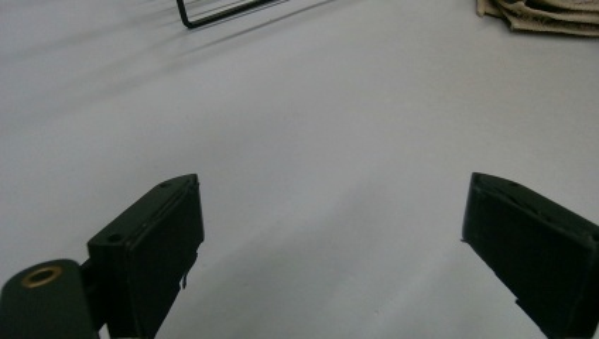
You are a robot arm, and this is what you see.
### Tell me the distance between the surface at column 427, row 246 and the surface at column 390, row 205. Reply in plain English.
From the surface at column 427, row 246 to the surface at column 390, row 205 it is 2.5 cm.

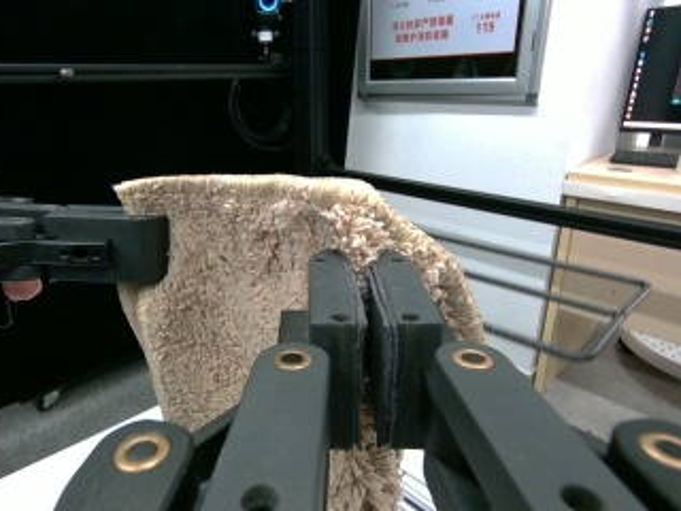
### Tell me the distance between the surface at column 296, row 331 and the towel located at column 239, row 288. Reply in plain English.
From the surface at column 296, row 331 to the towel located at column 239, row 288 it is 6.9 cm.

